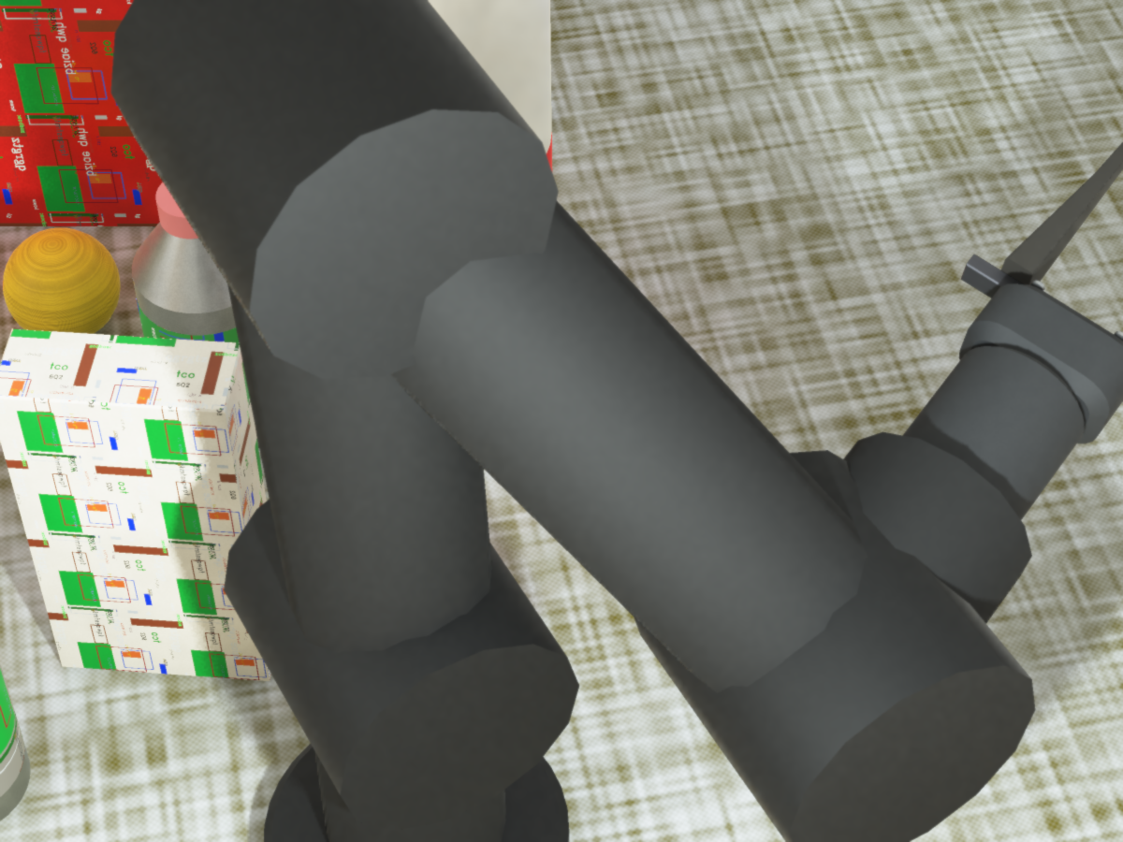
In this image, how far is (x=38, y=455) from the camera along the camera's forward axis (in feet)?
3.119

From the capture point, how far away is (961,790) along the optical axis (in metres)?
0.794

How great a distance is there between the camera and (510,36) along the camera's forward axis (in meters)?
0.981

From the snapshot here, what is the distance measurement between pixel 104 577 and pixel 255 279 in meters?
0.401

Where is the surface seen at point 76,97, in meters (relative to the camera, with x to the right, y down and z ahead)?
(-0.240, -0.160, 1.182)

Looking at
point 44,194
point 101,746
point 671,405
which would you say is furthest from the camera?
point 44,194

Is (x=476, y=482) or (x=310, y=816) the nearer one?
(x=476, y=482)

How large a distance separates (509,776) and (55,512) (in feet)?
0.765

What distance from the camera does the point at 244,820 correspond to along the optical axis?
3.302ft

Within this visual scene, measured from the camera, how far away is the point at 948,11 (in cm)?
136.2

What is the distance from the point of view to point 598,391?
0.699 m

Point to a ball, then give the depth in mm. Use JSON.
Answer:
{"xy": [61, 283], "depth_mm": 1151}

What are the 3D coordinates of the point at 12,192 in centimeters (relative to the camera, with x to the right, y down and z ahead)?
(-28.2, -11.8, 122.9)

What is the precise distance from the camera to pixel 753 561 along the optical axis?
73.3 centimetres

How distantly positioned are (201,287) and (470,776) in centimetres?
30.5

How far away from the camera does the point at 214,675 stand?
3.456ft

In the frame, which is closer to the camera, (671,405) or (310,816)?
(671,405)

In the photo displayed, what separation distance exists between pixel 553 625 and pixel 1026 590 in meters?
0.215
